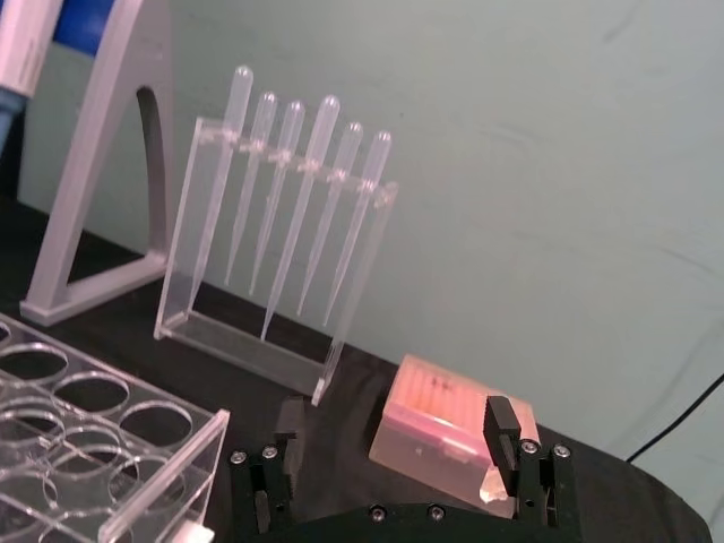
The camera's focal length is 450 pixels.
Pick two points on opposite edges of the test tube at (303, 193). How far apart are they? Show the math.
Actual size: about 21.5 cm
Edge pixels: (260, 338), (333, 96)
Size in the image = sqrt((333 - 260)^2 + (338 - 96)^2) = 253 px
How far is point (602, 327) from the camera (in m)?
0.701
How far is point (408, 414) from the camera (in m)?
0.317
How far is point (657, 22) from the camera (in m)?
0.573
